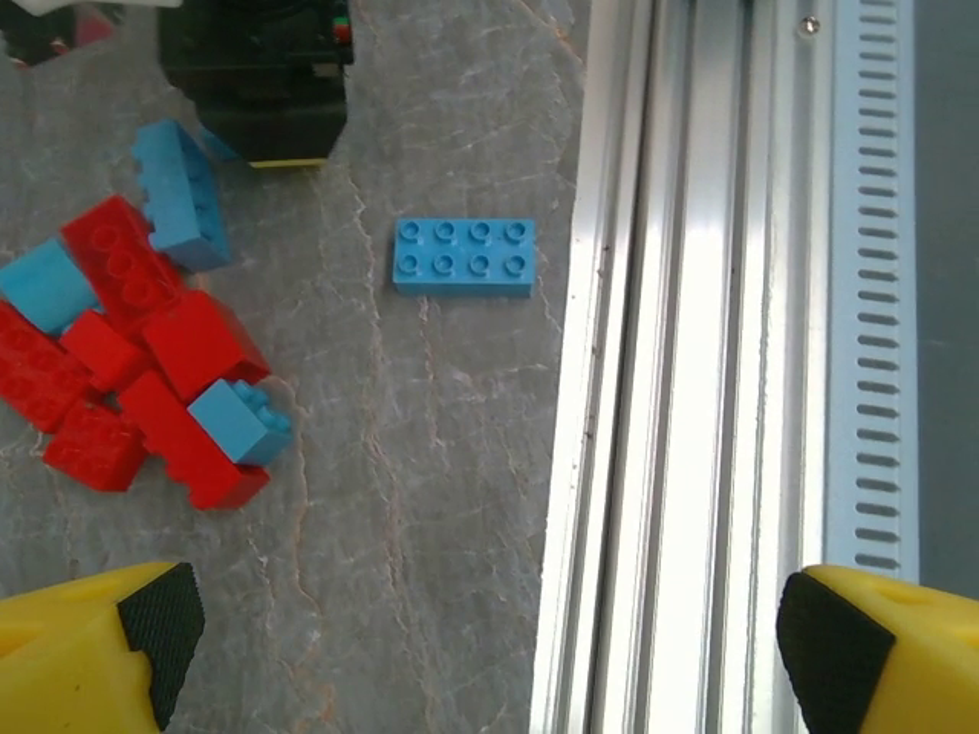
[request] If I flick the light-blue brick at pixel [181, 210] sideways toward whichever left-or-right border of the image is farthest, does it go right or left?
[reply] right
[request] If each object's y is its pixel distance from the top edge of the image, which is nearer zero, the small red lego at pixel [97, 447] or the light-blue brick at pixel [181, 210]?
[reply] the light-blue brick
